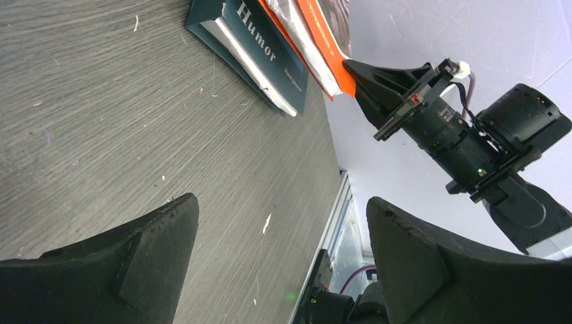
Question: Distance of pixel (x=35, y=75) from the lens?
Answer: It's 6.0 in away.

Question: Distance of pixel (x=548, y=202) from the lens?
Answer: It's 11.6 in away.

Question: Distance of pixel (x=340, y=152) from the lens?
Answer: It's 25.1 in away.

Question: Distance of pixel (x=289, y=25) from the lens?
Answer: It's 10.5 in away.

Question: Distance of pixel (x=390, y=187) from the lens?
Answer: It's 25.9 in away.

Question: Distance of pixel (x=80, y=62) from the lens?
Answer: It's 6.7 in away.

